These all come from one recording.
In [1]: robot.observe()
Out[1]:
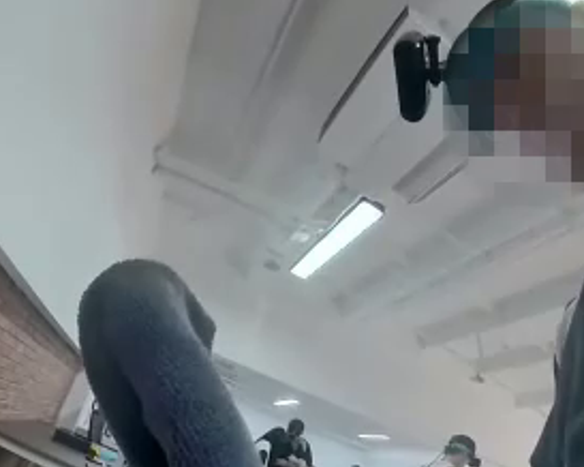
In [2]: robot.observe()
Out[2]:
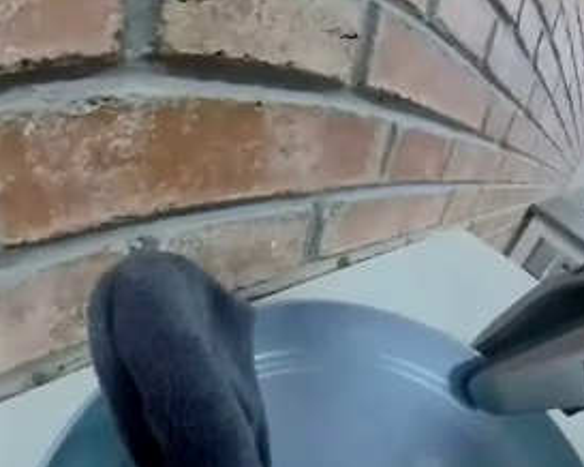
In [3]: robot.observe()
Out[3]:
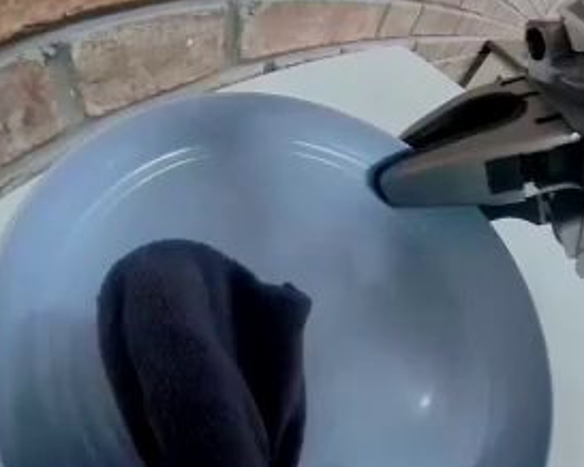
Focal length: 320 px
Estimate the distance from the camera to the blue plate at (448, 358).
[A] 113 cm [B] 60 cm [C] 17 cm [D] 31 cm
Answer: C
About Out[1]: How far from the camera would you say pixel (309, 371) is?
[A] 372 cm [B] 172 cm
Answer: A
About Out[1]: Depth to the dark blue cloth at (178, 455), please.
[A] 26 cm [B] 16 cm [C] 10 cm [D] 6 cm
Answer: D
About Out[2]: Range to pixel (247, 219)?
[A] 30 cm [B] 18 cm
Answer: B
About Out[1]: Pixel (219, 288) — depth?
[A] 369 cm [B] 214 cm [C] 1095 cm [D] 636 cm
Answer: A
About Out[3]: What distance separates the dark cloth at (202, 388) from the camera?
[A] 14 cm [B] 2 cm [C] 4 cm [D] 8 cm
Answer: D
